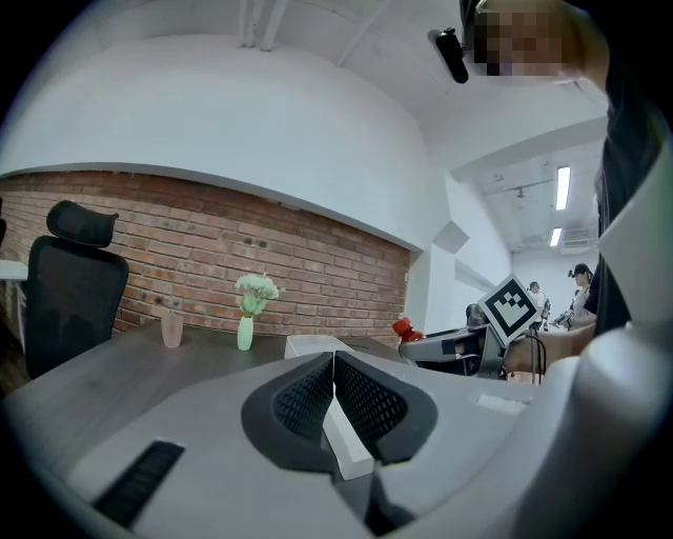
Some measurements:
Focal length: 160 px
**Estimate depth: the point at [355, 266]. Report lengths in cm.**
~99.9 centimetres

**What's the as-the-crow-flies distance from the point at [261, 205] to the point at [481, 246]? Report lengths in cm.**
~270.1 centimetres

**Estimate the real-world distance between the point at [408, 195] and the point at [353, 245]. Report lengths in cm.**
~60.4 centimetres

**Need depth of the point at [481, 246] from the camera. Report lengths in cm.**
~181.7 centimetres

